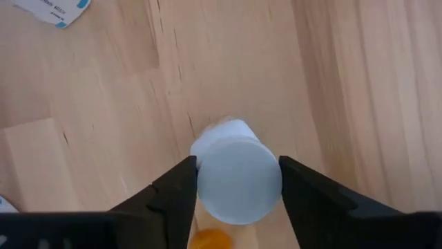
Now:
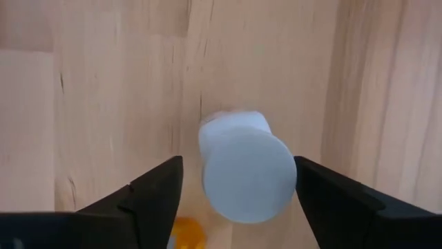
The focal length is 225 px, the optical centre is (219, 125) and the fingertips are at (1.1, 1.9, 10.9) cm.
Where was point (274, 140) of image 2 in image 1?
[255, 144]
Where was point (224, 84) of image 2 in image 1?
[207, 99]
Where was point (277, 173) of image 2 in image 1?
[261, 175]
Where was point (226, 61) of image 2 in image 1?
[202, 77]
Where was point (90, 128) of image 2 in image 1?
[100, 170]
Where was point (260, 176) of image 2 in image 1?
[246, 181]
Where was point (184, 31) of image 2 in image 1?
[156, 62]
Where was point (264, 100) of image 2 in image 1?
[248, 104]
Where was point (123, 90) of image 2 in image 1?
[119, 130]
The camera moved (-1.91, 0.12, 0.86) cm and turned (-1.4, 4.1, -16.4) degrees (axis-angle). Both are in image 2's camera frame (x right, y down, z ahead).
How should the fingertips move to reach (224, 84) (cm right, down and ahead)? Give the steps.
Same point in image 1: (207, 99)
Lens distortion: small
With the camera's turn undone = (207, 99) rotated by (1.4, -4.1, 16.4) degrees = (200, 89)
Shift in x = 200 - 224 = -24 px
Pixels from centre = 200 - 219 = -19 px
Depth = (focal length * move right - pixels from centre * move ahead) / shift = (225 * (-1.91) - (-19) * 0.86) / (-24) = (-429.75 - (-16.34)) / (-24) = -413.41 / (-24) = 17.2 cm
Right of the camera = (x - centre x) * depth / focal length = (224 - 219) * 17.2 / 225 = 0.4 cm
Down from the camera = (y - centre y) * depth / focal length = (84 - 125) * 17.2 / 225 = -3.1 cm
Offset = (right, down, depth) - fingertips = (0.4, -3.1, 17.2) - (1.1, 1.9, 10.9) = (-0.7, -5.0, 6.3) cm
Between the fingers? no
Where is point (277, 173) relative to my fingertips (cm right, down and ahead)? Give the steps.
Same point in image 1: (261, 175)
Lens distortion: small
With the camera's turn undone = (261, 175) rotated by (1.4, -4.1, 16.4) degrees = (230, 176)
Shift in x = 230 - 277 = -47 px
Pixels from centre = 230 - 219 = 11 px
Depth = (focal length * move right - pixels from centre * move ahead) / shift = (225 * (-1.91) - 11 * 0.86) / (-47) = (-429.75 - 9.46) / (-47) = -439.21 / (-47) = 9.3 cm
Right of the camera = (x - centre x) * depth / focal length = (277 - 219) * 9.3 / 225 = 2.4 cm
Down from the camera = (y - centre y) * depth / focal length = (173 - 125) * 9.3 / 225 = 2.0 cm
Offset = (right, down, depth) - fingertips = (2.4, 2.0, 9.3) - (1.1, 1.9, 10.9) = (1.3, 0.1, -1.6) cm
Between the fingers? yes
